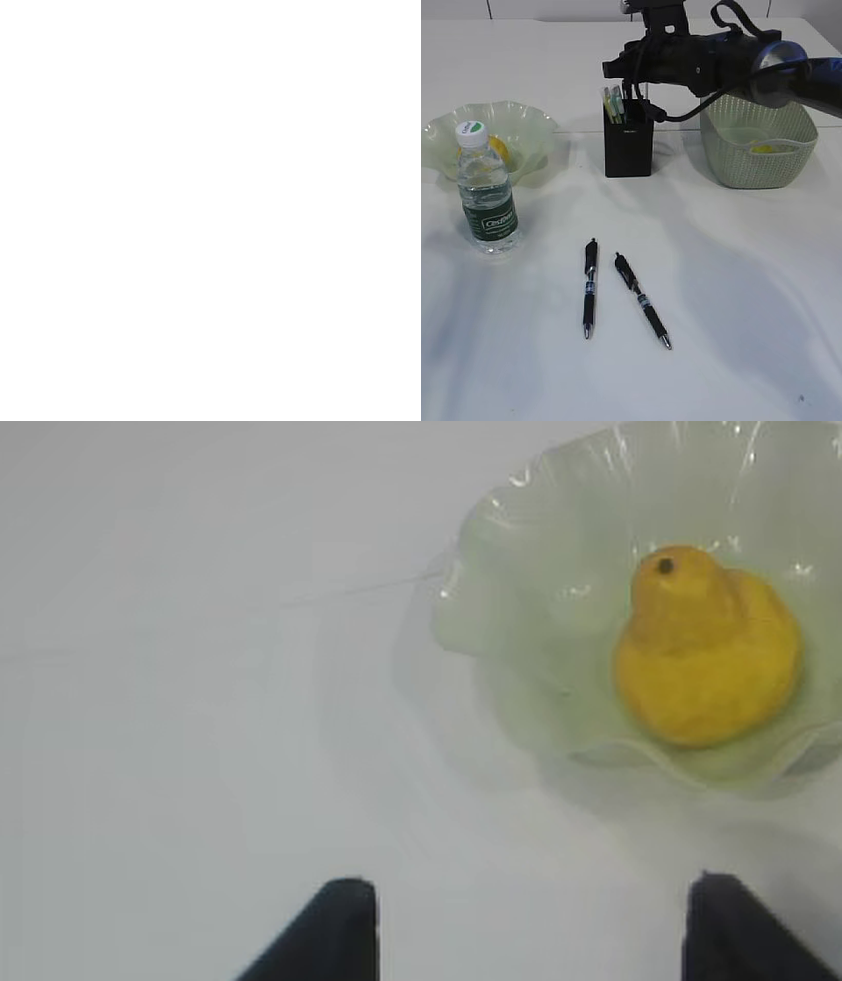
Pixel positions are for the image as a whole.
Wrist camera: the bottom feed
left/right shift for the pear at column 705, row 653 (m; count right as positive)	+0.068
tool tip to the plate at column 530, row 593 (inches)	13.8
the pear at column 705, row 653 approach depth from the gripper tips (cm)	25.4
